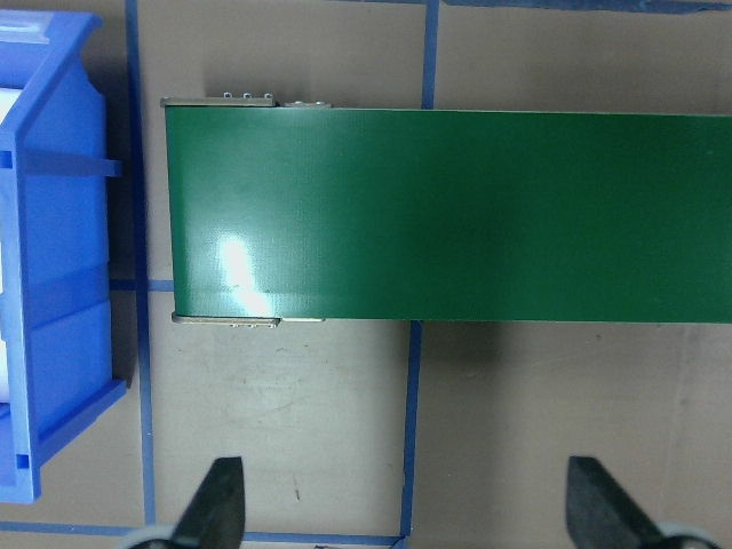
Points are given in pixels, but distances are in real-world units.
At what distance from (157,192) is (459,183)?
0.252 meters

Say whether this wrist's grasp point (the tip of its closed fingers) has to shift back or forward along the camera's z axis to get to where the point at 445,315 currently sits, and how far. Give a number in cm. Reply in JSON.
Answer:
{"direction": "forward", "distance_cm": 23.0}

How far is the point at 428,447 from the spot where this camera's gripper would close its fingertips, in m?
0.342

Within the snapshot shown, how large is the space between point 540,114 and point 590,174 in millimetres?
55

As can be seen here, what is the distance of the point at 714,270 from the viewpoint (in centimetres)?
38.5

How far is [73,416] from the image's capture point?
0.391 metres

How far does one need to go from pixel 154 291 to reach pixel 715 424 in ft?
1.693

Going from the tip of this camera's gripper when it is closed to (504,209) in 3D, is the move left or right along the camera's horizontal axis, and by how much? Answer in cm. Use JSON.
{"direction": "right", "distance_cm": 8.5}

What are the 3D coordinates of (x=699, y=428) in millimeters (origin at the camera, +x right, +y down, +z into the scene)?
(301, 138, 481)

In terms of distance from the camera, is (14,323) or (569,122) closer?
(14,323)

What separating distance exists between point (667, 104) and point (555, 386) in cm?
25.5

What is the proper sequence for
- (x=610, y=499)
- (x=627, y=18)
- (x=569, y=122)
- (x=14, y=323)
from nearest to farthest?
(x=610, y=499)
(x=14, y=323)
(x=569, y=122)
(x=627, y=18)

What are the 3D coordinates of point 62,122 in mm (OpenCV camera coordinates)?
(-210, -105, 363)

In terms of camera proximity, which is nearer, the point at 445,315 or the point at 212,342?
the point at 445,315

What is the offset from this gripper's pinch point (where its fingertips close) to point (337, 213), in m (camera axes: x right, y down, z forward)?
(-0.035, -0.103, 0.220)

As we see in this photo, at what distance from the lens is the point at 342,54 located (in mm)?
427

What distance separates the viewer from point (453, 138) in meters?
0.371

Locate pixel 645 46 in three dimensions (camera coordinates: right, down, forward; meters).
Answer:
(0.223, -0.186, 0.426)

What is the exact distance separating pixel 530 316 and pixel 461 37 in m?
0.228

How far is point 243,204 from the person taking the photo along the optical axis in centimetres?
37.9

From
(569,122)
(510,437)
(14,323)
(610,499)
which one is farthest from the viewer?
(510,437)

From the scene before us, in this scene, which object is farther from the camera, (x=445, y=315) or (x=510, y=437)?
(x=510, y=437)

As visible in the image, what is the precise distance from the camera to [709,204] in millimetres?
378

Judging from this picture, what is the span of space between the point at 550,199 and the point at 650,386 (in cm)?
21.8

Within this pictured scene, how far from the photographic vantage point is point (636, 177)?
375mm

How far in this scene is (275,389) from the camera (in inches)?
18.72

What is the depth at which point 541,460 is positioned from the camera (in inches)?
19.16
